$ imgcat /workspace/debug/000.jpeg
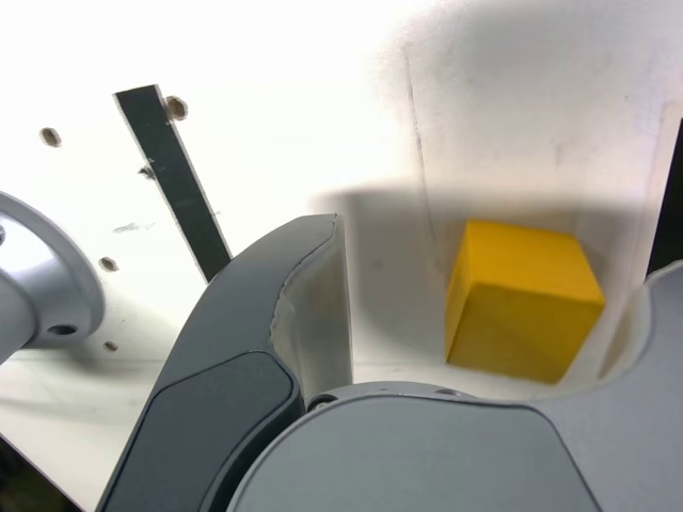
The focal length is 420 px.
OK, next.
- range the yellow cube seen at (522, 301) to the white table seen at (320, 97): 9.5 centimetres
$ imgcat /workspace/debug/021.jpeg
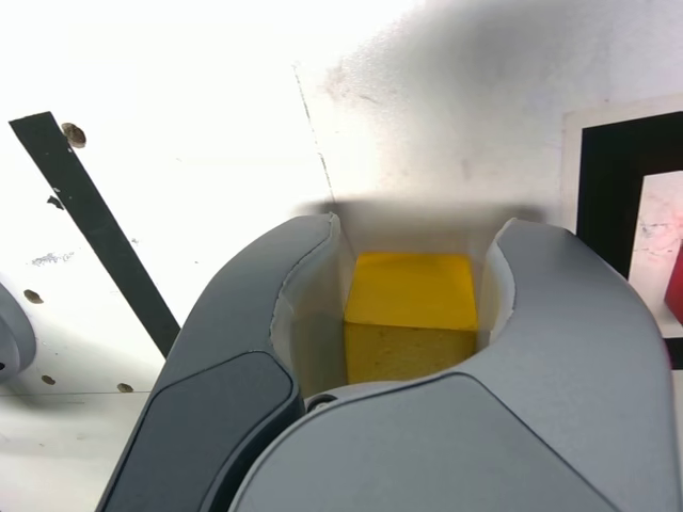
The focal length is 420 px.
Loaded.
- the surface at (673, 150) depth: 12.1 centimetres
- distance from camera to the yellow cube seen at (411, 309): 12.4 centimetres
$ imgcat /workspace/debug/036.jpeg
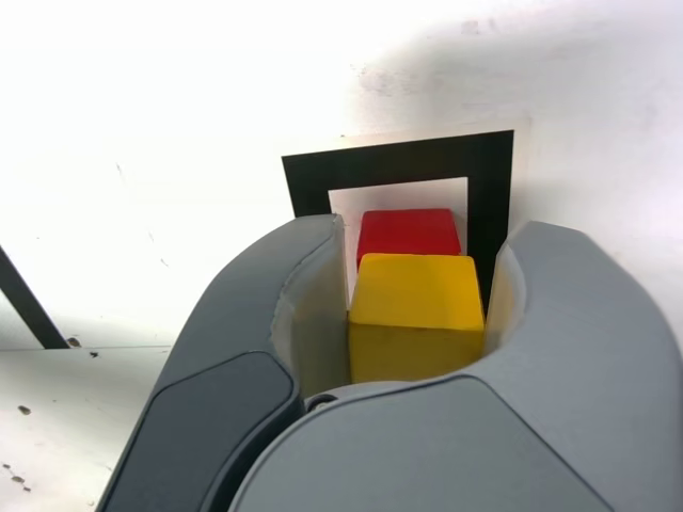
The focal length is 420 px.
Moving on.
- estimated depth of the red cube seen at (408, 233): 17.0 centimetres
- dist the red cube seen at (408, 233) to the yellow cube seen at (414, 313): 5.6 centimetres
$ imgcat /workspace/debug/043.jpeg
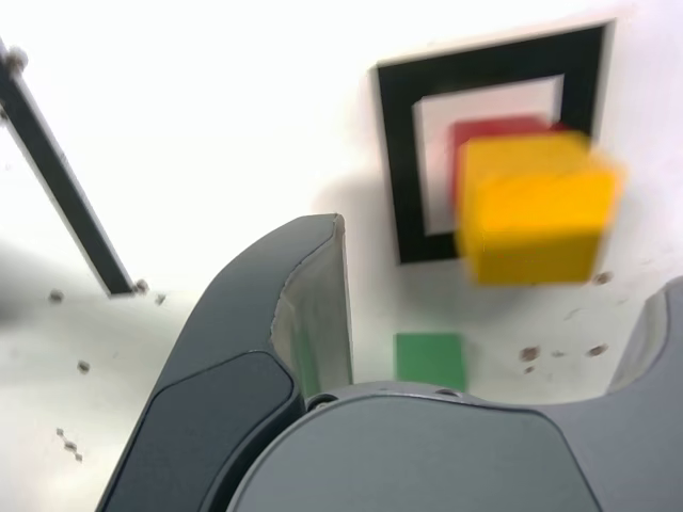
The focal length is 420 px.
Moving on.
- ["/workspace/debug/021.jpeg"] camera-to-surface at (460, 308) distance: 12.2 centimetres
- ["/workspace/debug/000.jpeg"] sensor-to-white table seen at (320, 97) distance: 14.5 centimetres
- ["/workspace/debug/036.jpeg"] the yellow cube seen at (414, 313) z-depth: 12.0 centimetres
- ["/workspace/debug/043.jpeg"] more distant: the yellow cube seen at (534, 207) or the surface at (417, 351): the surface at (417, 351)
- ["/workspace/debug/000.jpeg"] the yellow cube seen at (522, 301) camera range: 12.7 centimetres
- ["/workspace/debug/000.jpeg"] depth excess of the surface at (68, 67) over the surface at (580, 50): 3.5 centimetres
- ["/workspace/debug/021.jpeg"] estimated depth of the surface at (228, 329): 8.2 centimetres
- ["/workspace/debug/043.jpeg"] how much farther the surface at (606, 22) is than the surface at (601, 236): 3.9 centimetres
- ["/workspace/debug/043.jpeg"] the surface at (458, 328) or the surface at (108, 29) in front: the surface at (108, 29)
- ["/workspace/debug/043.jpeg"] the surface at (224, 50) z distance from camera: 18.7 centimetres
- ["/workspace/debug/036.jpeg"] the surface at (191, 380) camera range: 7.2 centimetres
